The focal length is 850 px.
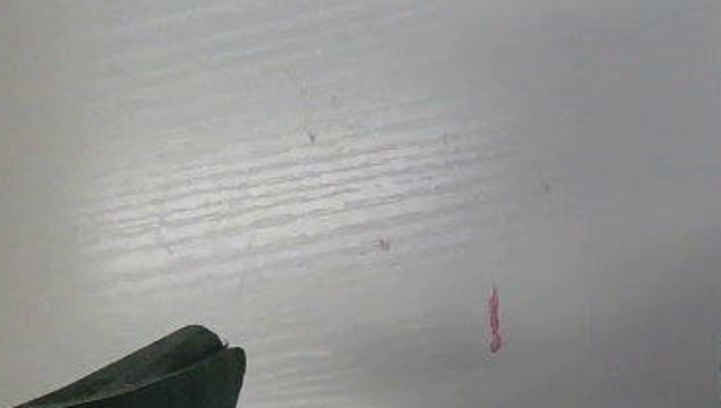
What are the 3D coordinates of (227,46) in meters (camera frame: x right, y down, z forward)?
(-0.033, -0.040, 0.229)

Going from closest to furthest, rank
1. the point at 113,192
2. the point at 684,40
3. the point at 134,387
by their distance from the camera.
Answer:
the point at 134,387 → the point at 684,40 → the point at 113,192

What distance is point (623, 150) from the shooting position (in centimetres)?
20.9

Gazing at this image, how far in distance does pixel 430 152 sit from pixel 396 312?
0.136ft

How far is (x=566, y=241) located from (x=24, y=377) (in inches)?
5.72

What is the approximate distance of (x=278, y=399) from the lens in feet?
0.728

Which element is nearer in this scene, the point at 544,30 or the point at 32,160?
the point at 544,30

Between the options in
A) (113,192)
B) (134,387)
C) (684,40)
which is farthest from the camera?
(113,192)

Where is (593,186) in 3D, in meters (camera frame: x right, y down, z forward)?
(0.059, -0.005, 0.210)

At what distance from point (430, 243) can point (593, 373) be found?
53 mm

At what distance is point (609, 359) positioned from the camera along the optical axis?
20.6 centimetres

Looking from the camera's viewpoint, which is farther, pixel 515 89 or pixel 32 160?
pixel 32 160

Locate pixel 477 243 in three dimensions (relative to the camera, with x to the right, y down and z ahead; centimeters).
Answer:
(3.0, 1.0, 21.4)

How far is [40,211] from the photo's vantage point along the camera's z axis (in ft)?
0.776

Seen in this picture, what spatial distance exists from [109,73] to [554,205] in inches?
4.74

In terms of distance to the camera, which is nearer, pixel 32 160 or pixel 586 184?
pixel 586 184

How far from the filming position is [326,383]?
0.220 m

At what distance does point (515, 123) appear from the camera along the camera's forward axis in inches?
8.44

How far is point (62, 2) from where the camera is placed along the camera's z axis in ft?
0.783

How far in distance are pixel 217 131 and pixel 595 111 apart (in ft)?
0.319

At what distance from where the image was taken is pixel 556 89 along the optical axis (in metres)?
0.213

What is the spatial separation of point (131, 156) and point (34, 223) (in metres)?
0.031

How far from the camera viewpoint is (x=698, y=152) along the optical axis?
205mm
